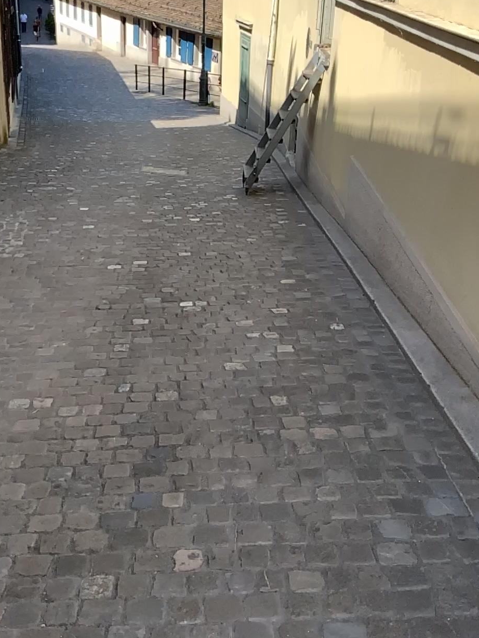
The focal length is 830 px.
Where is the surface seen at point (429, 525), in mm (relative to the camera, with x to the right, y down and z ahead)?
(569, 617, 2521)

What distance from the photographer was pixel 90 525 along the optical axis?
254cm

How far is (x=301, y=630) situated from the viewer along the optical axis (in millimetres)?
2097

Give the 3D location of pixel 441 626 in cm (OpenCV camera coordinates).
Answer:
(50, 76, 210)

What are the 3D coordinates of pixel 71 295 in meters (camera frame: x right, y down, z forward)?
(-0.98, -0.14, 4.83)

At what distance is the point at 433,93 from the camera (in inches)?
157

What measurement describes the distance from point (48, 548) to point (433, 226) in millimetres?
2451

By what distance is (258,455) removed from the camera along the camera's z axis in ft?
9.75

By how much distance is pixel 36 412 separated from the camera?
10.9 ft

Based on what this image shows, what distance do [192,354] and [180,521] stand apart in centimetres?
146

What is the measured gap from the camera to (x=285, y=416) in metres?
3.29

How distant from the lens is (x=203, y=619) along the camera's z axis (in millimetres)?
2138

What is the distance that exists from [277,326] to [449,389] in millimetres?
1120

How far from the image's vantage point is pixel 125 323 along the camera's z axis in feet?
14.4

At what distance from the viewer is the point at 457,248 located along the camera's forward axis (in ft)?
11.9
